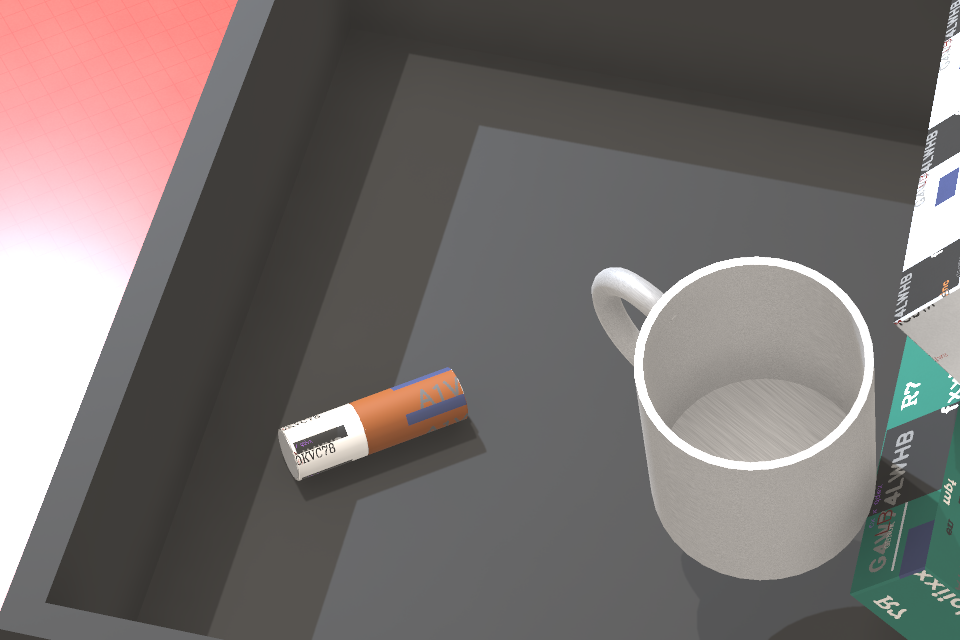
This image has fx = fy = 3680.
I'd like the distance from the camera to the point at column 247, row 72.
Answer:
approx. 4.5 feet
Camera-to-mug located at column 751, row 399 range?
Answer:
approx. 4.4 feet
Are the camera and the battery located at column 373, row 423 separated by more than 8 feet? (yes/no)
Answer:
no
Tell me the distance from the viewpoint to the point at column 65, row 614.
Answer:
approx. 4.0 feet
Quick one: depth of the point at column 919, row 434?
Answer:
approx. 4.3 feet
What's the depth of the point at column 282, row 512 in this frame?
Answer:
approx. 4.5 feet
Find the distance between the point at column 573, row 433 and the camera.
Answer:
approx. 4.6 feet
